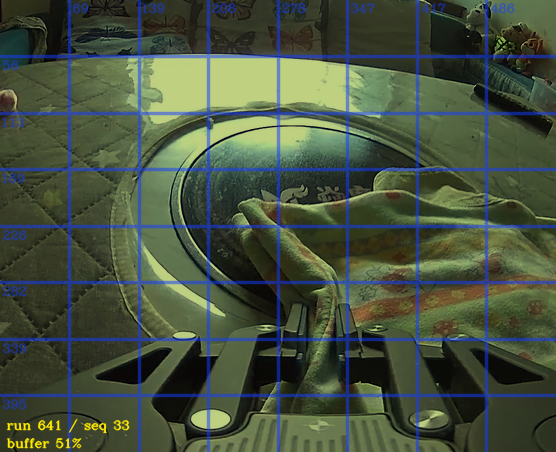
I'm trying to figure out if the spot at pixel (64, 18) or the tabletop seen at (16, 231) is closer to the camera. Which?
The tabletop seen at (16, 231)

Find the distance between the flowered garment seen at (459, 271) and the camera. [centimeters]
19.2 centimeters

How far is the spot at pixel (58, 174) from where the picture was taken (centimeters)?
25.1 centimeters

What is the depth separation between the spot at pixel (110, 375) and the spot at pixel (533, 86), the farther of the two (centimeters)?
137.4 centimeters

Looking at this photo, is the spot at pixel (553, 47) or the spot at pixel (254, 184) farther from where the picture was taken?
The spot at pixel (553, 47)

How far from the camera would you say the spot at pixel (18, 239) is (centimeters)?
19.7 centimeters

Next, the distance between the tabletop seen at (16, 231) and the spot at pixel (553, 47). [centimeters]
227.7 centimeters

